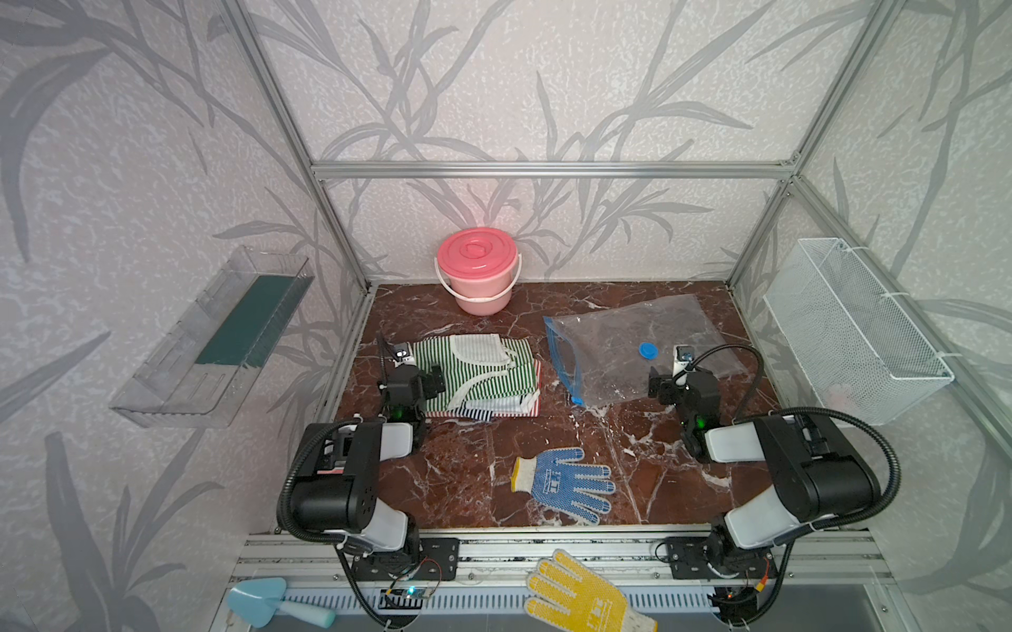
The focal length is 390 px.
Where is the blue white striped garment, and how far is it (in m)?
(480, 410), 0.920 m
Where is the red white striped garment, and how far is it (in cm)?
(538, 368), 102.0 cm
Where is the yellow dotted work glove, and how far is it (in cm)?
(577, 598), 70.4 cm
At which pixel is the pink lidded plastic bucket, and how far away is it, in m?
(479, 267), 1.010 m
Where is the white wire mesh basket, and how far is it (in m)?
(874, 363), 0.623 m
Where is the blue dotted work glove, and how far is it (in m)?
(553, 477), 0.848 m
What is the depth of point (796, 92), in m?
0.85
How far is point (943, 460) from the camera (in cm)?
64.0
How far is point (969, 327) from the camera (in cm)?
60.5
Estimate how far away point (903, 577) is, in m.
0.72
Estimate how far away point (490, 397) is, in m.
0.92
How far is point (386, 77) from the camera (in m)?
0.82
